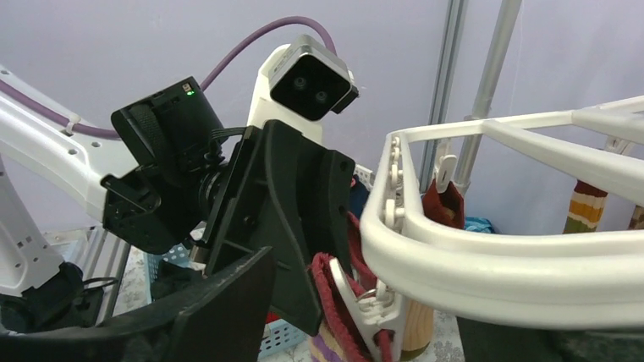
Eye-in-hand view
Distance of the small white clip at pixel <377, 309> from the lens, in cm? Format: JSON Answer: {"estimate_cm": 15.5}
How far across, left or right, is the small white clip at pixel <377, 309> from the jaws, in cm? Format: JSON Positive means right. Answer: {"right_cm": 0.7}
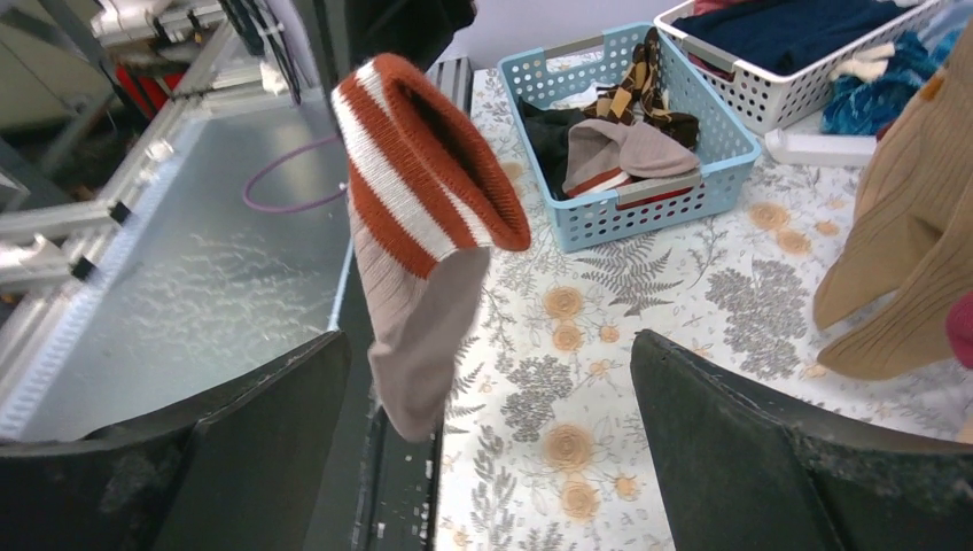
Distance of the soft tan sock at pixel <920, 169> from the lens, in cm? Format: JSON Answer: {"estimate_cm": 28.9}
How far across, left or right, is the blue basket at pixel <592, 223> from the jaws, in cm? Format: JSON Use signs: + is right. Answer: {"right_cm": 10.3}
